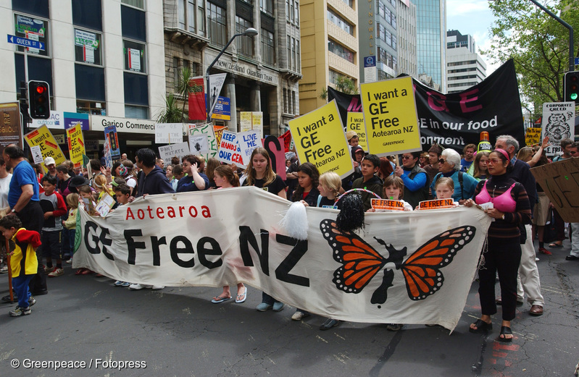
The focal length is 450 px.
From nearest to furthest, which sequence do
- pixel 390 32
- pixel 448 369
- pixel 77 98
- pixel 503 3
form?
pixel 448 369 → pixel 77 98 → pixel 503 3 → pixel 390 32

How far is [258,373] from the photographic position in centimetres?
375

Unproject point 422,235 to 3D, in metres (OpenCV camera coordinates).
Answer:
(1.24, 0.44, 4.23)

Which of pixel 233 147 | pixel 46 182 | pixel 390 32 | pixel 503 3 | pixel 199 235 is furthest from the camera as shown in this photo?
pixel 390 32

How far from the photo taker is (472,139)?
8.00m

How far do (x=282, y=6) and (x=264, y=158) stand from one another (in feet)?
128

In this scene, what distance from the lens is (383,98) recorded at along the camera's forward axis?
615cm

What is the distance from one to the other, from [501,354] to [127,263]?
4.92 metres

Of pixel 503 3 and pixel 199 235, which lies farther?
pixel 503 3

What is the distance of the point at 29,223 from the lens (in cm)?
629

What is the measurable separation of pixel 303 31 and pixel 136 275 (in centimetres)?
4862

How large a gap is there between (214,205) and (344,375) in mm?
2690

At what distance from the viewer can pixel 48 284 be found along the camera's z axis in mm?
6922

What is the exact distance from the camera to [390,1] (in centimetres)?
7794

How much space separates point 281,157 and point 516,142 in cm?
328

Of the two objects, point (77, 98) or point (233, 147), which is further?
point (77, 98)

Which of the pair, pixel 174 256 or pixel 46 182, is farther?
pixel 46 182

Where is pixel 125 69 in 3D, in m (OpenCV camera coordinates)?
(-8.90, -6.50, 24.48)

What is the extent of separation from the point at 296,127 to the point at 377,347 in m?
3.38

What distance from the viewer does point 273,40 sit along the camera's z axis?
134 feet

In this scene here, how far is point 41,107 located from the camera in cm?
1152

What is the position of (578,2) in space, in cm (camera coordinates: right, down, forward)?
(1705, -1098, 2656)

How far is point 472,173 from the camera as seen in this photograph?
6.54 meters
